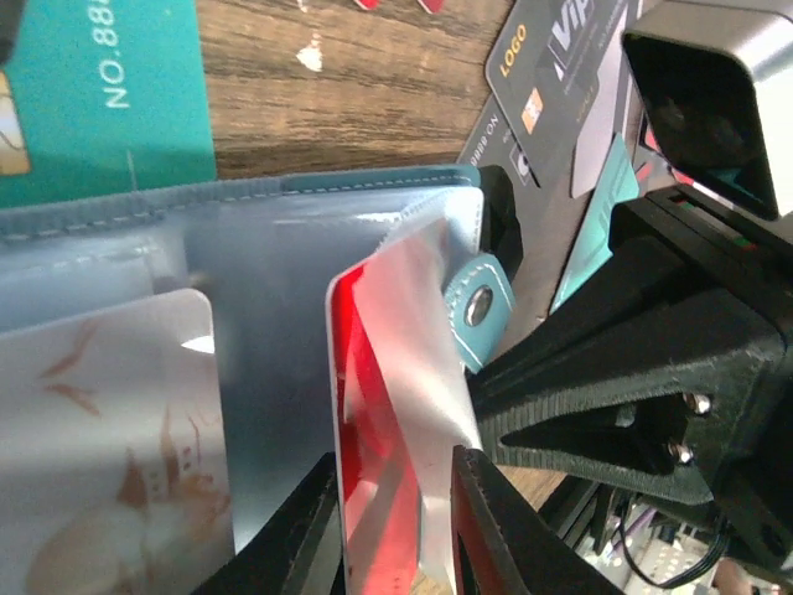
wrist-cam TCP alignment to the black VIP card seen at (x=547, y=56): 4.3 cm right; 7.7 cm up
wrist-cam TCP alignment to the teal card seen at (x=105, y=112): 3.8 cm left; 6.8 cm up
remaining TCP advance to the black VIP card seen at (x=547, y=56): 8.9 cm
